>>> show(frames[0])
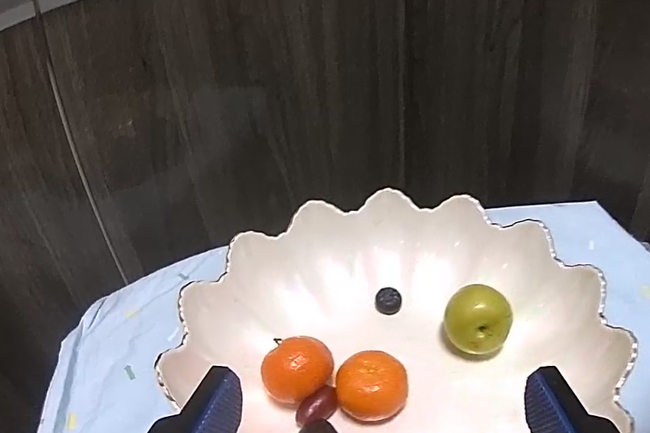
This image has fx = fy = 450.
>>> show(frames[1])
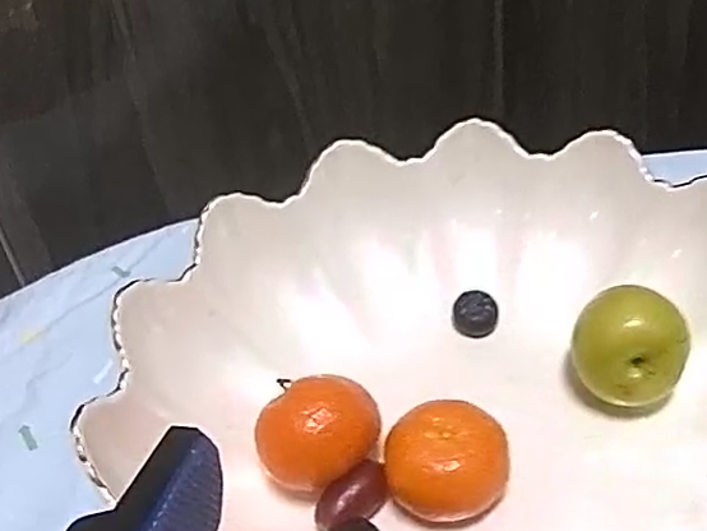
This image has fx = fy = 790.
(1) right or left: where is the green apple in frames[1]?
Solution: right
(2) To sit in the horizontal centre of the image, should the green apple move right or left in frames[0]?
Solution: left
